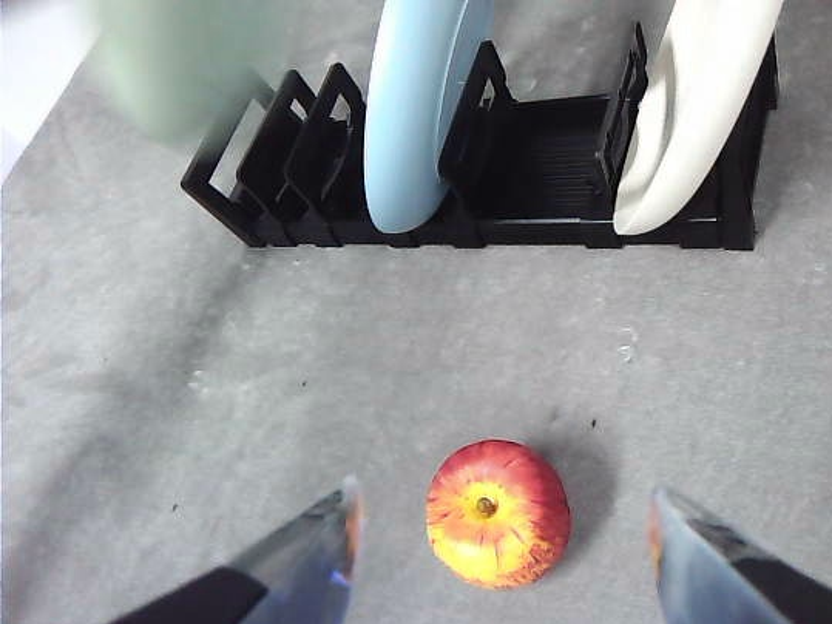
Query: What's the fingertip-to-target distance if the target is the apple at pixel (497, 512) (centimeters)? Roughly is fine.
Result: 20 cm
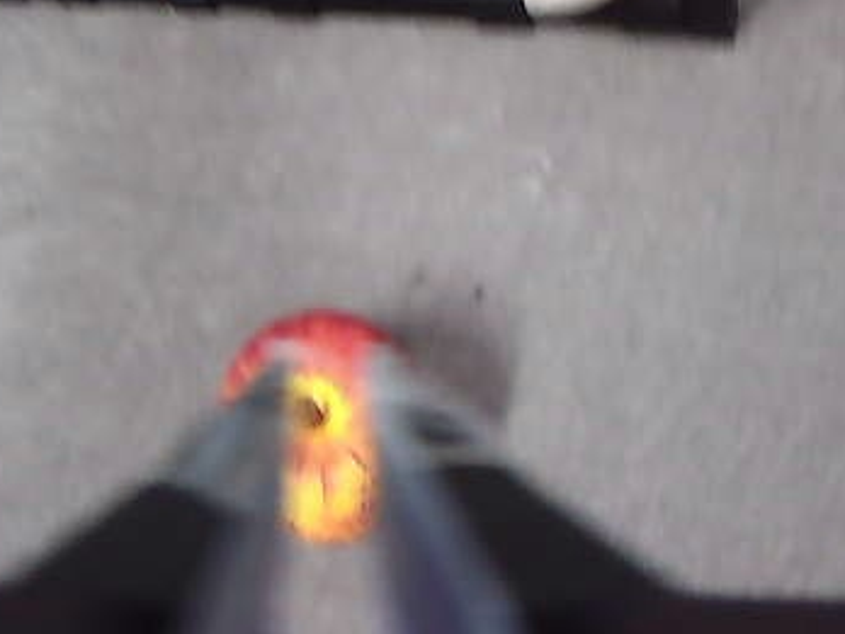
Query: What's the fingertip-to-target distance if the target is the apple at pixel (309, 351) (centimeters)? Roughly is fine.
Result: 21 cm
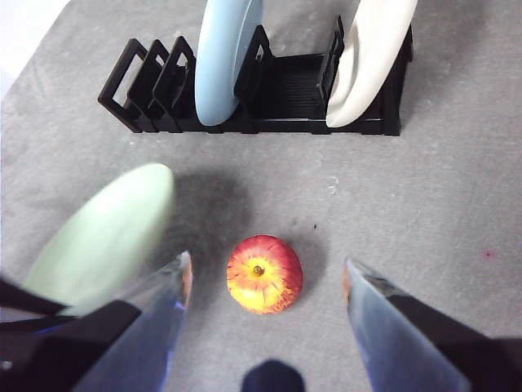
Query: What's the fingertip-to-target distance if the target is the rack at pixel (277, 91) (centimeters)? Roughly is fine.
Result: 40 cm
